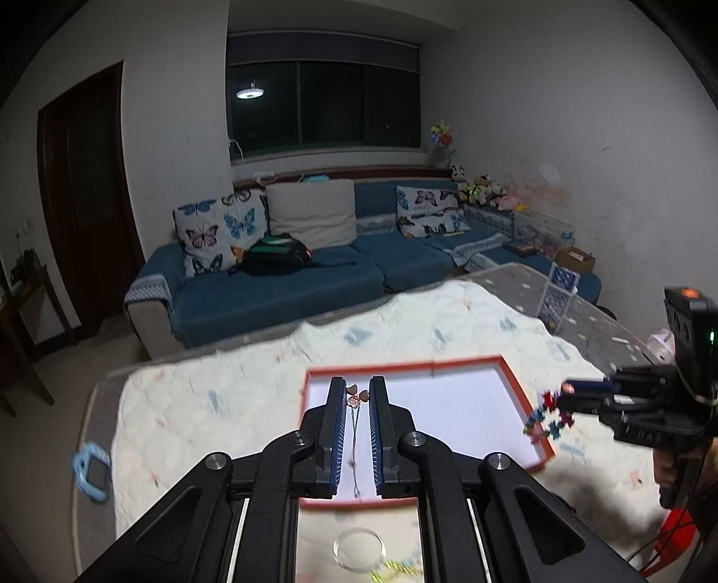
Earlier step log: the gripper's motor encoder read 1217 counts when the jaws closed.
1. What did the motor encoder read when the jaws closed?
1217 counts
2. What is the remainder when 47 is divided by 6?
The remainder is 5, since 6 times 7 is 42.
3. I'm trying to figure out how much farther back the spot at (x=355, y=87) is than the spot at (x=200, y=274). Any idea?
The spot at (x=355, y=87) is farther by 2.1 ft.
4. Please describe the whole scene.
A pair of black gripper jaws holds a piece of jewellery on a chain above a table covered with a pale quilted cloth. Another gripper on the right, held by a person, has a colourful beaded loop. Behind the table are a blue sofa with cushions, a dark window and a brown door.
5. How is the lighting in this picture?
The room is rather dimly lit, with dark corners and a dark window.
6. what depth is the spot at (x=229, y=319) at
Approximately 3.8 ft.
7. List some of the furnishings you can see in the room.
Sofa, cushions, table, door, window
